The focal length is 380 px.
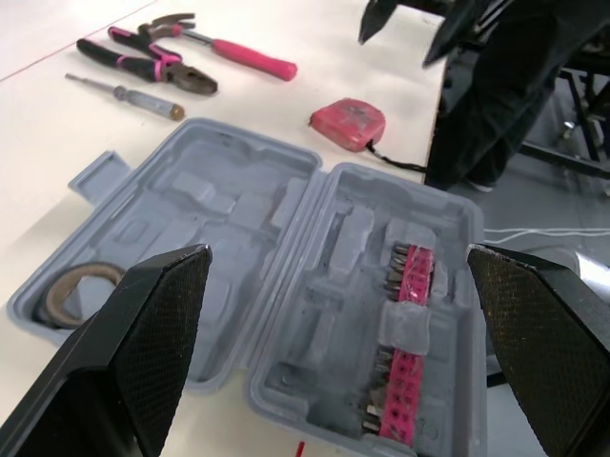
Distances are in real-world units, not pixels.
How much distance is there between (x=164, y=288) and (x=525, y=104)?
1.176 m

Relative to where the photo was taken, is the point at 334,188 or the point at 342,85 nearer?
the point at 334,188

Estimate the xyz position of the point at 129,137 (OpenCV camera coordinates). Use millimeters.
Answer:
(-151, -77, 314)

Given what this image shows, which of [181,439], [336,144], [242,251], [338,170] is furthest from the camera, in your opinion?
[336,144]

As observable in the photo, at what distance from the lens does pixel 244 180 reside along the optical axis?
284 millimetres

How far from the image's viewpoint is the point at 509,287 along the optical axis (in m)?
0.081

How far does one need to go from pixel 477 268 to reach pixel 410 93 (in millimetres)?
395

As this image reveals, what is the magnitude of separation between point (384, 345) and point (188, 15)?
1.528 feet

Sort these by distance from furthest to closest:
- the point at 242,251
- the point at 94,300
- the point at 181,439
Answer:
the point at 242,251, the point at 94,300, the point at 181,439

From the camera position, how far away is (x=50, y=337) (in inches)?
6.98

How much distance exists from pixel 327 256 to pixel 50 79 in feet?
1.097

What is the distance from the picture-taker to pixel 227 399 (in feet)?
0.603

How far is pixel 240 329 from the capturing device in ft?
0.637

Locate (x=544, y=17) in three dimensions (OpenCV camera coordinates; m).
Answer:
(0.557, -0.492, 0.852)

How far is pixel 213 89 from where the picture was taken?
372 millimetres

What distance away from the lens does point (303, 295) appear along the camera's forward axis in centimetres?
22.3

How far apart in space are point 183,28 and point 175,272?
483 mm

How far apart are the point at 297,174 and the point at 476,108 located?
96.1cm

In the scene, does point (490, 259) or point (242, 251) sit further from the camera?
point (242, 251)

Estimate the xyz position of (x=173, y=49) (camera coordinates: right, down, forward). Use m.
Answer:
(-0.157, -0.212, 0.435)

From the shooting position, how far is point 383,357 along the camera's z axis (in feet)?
0.663

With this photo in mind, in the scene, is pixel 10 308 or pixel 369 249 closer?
pixel 10 308

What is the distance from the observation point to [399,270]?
24.3 centimetres
